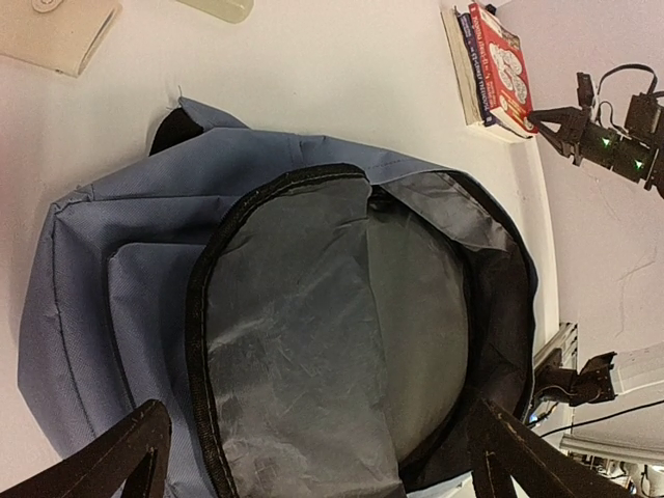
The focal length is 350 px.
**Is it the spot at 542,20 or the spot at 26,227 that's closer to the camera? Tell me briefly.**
The spot at 26,227 is closer.

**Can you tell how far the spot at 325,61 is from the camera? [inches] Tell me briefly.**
Roughly 12.8 inches.

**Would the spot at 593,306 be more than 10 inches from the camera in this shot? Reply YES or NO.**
YES

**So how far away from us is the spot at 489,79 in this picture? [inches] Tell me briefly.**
Estimated at 16.9 inches.

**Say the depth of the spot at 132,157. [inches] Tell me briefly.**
Approximately 8.7 inches.

